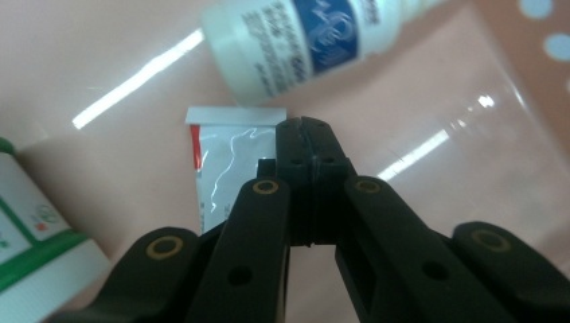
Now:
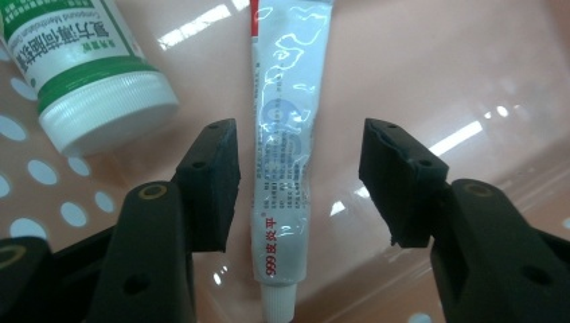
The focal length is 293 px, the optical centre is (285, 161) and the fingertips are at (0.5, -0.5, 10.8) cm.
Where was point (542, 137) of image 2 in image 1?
[538, 228]
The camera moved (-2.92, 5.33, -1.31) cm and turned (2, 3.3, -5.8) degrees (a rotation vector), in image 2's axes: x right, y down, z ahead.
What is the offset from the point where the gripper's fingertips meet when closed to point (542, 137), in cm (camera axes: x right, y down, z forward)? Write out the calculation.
In image 1: (538, 228)
Lens distortion: small
Corrected for the turn = (538, 228) rotated by (-2, -3.3, 5.8) degrees = (504, 259)
Disparity in y = 259 - 137 = 122 px
Pixels from centre = 259 - 161 = 98 px
Depth = (focal length * move down - pixels from centre * move ahead) / disparity = (293 * 5.33 - 98 * (-1.31)) / 122 = (1561.69 - (-128.38)) / 122 = 1690.07 / 122 = 13.9 cm
Right of the camera = (x - centre x) * depth / focal length = (542 - 285) * 13.9 / 293 = 12.2 cm
Down from the camera = (y - centre y) * depth / focal length = (137 - 161) * 13.9 / 293 = -1.1 cm
Offset = (right, down, depth) - fingertips = (12.2, -1.1, 13.9) - (0.5, -0.5, 10.8) = (11.7, -0.6, 3.1) cm
Between the fingers? no
